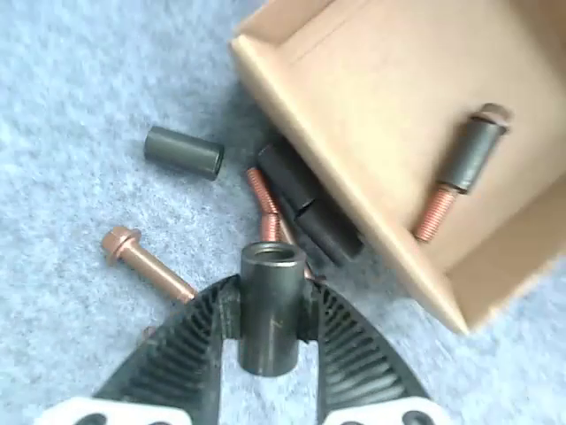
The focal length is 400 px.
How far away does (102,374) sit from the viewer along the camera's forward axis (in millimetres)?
203

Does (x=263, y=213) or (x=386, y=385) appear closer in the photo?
(x=386, y=385)

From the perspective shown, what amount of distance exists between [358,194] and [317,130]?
0.03 meters

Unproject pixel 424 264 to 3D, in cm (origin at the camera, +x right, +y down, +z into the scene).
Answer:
(5.7, 2.3, 17.5)

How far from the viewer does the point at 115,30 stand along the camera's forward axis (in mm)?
190

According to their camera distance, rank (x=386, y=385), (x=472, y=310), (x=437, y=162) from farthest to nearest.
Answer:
(x=437, y=162) > (x=472, y=310) > (x=386, y=385)

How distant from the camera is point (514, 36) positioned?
7.99 inches

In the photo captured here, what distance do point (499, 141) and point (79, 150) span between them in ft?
0.69

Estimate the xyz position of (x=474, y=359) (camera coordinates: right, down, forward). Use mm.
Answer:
(99, 80, 219)

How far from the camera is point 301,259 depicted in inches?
4.26

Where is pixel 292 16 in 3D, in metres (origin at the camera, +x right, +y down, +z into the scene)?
(-0.001, -0.081, 0.166)

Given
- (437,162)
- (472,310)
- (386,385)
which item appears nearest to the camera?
(386,385)

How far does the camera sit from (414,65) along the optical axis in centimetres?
20.1

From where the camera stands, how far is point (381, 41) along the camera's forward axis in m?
0.20

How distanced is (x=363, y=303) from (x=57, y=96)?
0.600 feet

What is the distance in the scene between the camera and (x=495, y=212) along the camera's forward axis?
21.2cm

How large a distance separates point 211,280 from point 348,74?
12.4 centimetres

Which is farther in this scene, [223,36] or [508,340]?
[508,340]

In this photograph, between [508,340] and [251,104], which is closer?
[251,104]

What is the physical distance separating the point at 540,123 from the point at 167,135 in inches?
7.44

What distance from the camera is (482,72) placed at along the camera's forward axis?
0.20m

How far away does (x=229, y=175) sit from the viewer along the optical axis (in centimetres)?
20.1

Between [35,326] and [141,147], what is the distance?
0.340 feet
